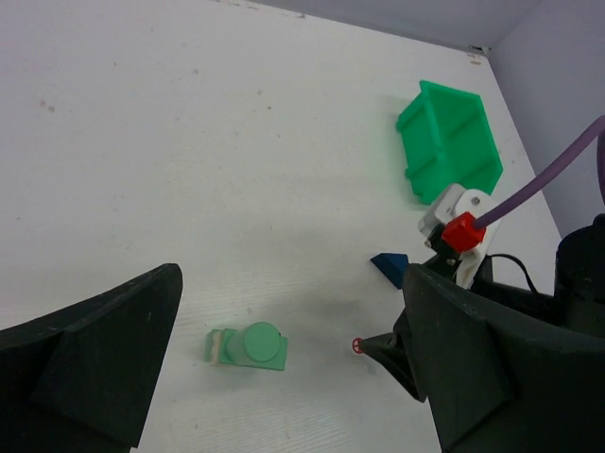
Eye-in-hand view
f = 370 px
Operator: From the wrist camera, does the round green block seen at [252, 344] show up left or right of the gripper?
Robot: left
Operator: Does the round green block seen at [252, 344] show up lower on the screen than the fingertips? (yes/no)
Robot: yes
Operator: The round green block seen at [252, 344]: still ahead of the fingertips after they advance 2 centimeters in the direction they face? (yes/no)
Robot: yes
